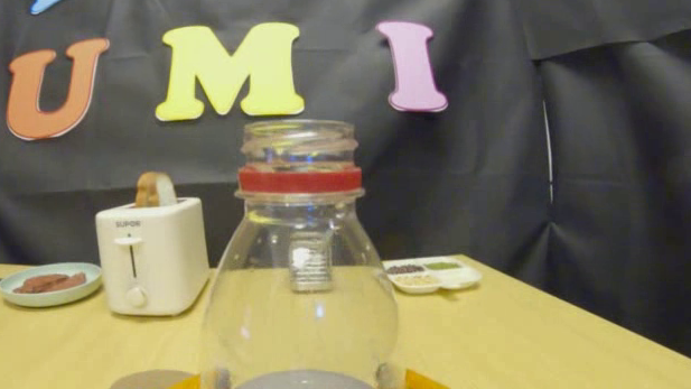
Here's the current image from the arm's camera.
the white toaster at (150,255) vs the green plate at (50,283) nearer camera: the white toaster
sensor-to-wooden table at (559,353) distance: 305 millimetres
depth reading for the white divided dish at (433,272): 564 millimetres
